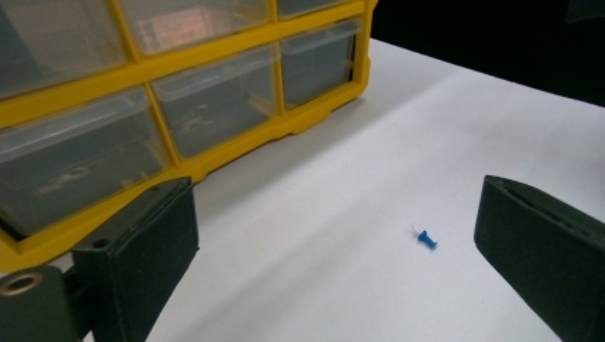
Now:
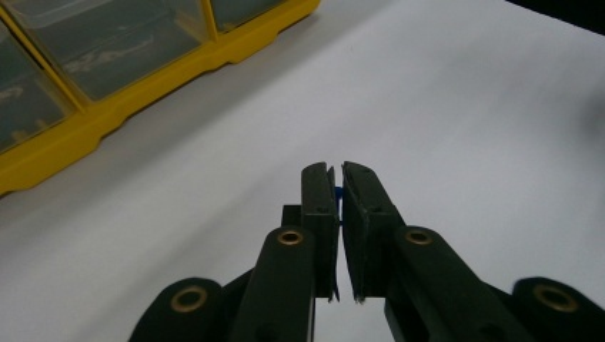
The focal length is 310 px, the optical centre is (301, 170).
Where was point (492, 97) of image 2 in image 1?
[529, 164]
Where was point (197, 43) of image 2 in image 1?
[266, 117]
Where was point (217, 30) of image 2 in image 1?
[284, 107]
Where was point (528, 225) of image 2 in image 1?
hidden
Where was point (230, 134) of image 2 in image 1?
[293, 190]
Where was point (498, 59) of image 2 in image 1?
[529, 132]
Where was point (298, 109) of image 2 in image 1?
[351, 171]
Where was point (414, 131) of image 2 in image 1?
[458, 191]
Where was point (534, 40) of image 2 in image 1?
[561, 118]
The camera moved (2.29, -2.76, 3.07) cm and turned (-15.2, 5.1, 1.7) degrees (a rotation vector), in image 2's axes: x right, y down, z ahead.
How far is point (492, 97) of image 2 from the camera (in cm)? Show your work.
Same point in image 1: (529, 164)
Lens distortion: small
Corrected for the turn = (529, 164) rotated by (15.2, -5.1, -1.7) degrees = (496, 76)
Shift in y = 76 - 97 = -21 px
Pixels from centre = 76 - 170 = -94 px
Depth = (focal length * move down - pixels from centre * move ahead) / shift = (310 * (-2.76) - (-94) * 3.07) / (-21) = (-855.6 - (-288.58)) / (-21) = -567.02 / (-21) = 27.0 cm
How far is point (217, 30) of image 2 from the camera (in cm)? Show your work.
Same point in image 1: (284, 107)
Lens distortion: small
Corrected for the turn = (284, 107) rotated by (15.2, -5.1, -1.7) degrees = (250, 14)
Shift in x = 250 - 217 = 33 px
Pixels from centre = 250 - 301 = -51 px
Depth = (focal length * move right - pixels from centre * move ahead) / shift = (310 * 2.29 - (-51) * 3.07) / 33 = (709.9 - (-156.57)) / 33 = 866.47 / 33 = 26.3 cm
